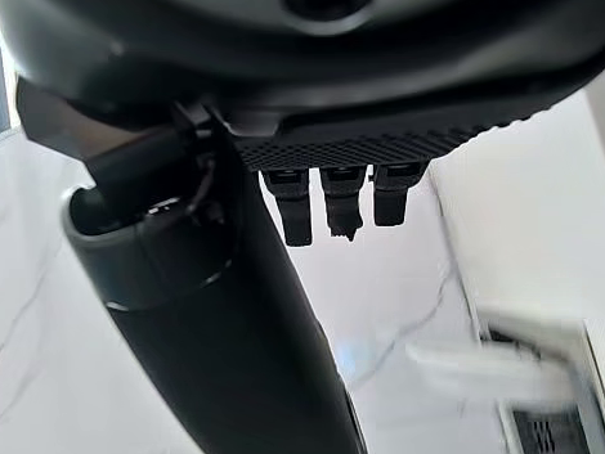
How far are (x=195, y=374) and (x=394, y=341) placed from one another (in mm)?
658

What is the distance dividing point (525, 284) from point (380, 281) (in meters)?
0.361

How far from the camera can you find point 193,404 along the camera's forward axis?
0.226 feet

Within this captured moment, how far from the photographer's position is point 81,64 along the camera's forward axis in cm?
5.0

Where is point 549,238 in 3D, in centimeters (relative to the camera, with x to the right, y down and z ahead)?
(16.9, 0.9, 27.4)

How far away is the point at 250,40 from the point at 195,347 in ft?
0.156

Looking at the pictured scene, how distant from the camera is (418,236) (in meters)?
0.698

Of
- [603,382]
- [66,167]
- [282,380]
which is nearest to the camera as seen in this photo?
[282,380]

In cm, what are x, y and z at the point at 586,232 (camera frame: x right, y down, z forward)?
(15.7, 0.4, 22.1)

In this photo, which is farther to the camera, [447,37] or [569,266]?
[569,266]

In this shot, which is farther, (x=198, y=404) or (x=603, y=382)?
(x=603, y=382)

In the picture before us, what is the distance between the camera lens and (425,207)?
0.702 m

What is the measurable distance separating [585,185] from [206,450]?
22.7cm

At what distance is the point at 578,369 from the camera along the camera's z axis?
253 mm

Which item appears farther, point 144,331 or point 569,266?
point 569,266

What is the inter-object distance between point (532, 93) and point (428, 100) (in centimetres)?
1.4

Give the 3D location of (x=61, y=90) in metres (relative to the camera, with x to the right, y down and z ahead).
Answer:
(-0.032, -0.018, 0.052)

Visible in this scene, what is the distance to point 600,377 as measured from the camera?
23.4 centimetres

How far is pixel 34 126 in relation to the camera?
0.055m

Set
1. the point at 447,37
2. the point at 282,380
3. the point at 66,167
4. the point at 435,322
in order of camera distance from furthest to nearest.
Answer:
the point at 66,167
the point at 435,322
the point at 282,380
the point at 447,37

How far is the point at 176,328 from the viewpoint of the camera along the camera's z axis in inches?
2.49

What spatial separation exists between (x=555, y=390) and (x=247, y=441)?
1.109 feet

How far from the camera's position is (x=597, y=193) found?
0.657 ft
